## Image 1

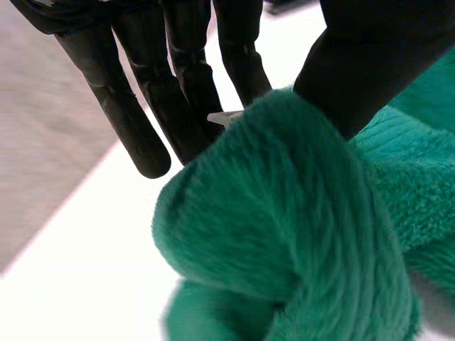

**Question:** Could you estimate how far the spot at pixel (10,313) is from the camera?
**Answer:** 396 mm

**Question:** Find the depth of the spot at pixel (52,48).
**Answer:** 532 mm

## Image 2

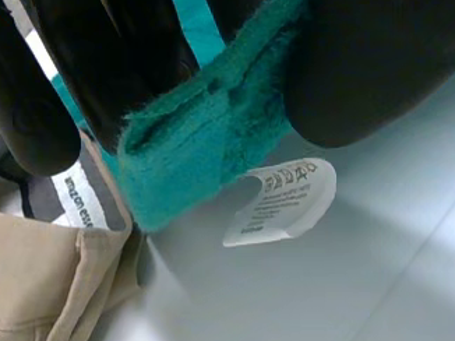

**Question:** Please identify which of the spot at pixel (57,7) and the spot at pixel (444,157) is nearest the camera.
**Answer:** The spot at pixel (57,7)

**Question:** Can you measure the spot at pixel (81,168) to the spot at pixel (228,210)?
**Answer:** 81 mm

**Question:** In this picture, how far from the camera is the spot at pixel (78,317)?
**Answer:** 197 mm

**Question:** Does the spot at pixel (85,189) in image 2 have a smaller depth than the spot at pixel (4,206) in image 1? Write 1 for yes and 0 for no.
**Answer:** 1

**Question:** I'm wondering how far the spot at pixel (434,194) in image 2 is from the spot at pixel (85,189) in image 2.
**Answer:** 150 mm

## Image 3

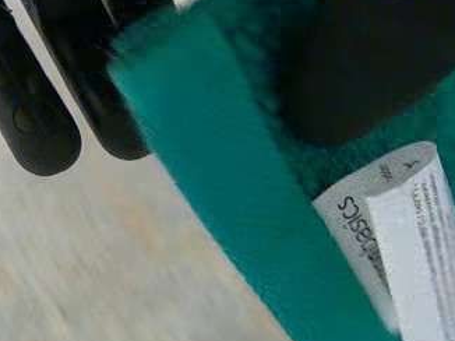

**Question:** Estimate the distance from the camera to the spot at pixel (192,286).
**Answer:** 512 mm

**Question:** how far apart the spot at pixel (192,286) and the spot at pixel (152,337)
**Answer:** 59 mm

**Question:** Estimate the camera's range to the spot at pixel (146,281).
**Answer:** 519 mm

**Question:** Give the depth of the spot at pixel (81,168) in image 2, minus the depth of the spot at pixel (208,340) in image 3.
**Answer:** -237 mm

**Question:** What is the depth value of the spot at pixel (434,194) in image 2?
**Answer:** 171 mm

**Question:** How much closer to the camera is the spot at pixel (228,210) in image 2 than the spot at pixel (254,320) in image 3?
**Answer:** 276 mm

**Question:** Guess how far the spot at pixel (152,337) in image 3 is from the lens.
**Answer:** 501 mm

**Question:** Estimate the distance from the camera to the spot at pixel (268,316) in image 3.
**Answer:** 494 mm

